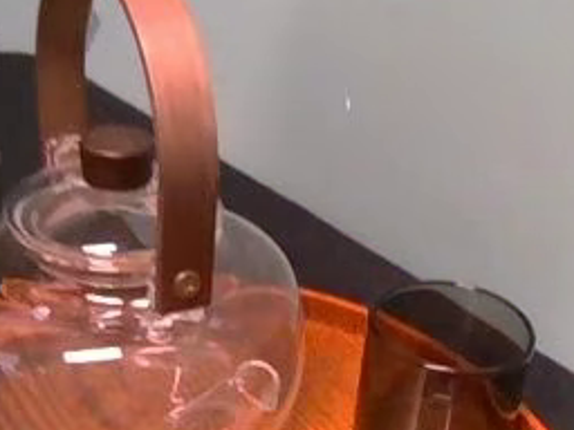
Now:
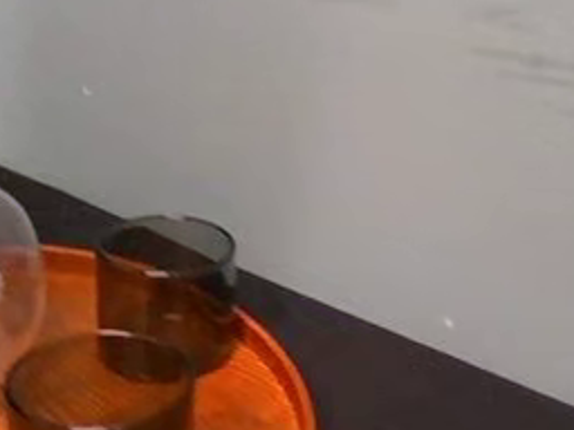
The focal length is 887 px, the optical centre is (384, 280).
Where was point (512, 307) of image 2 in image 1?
out of view
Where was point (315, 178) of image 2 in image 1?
out of view
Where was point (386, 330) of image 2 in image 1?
out of view
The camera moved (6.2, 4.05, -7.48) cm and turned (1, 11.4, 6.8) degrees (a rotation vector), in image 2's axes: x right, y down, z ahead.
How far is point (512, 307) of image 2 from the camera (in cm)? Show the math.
In image 1: out of view, so can't triangulate
Depth by eye: about 45.1 cm
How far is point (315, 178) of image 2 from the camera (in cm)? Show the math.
In image 1: out of view, so can't triangulate
Depth by eye: about 49.7 cm
